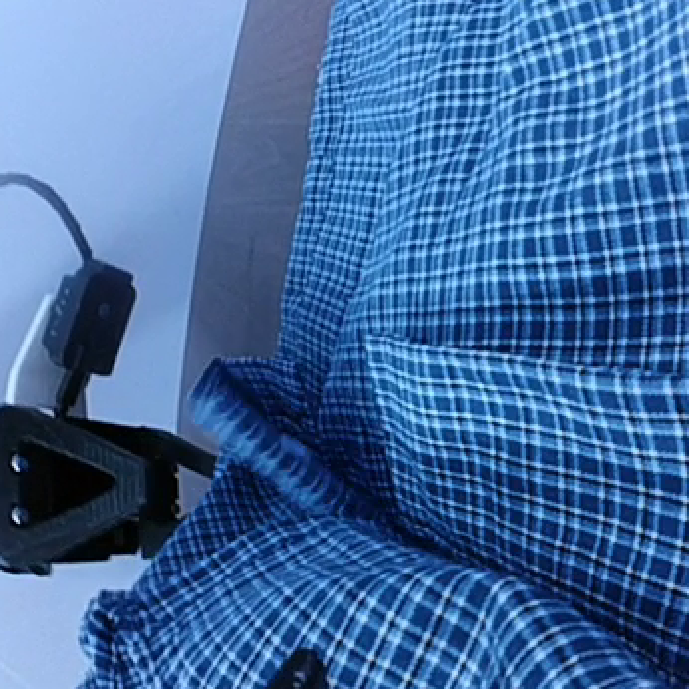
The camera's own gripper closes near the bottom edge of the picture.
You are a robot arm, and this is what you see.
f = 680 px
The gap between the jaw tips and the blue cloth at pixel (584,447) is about 4.8 cm.
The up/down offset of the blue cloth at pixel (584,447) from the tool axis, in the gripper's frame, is 2.1 cm up.
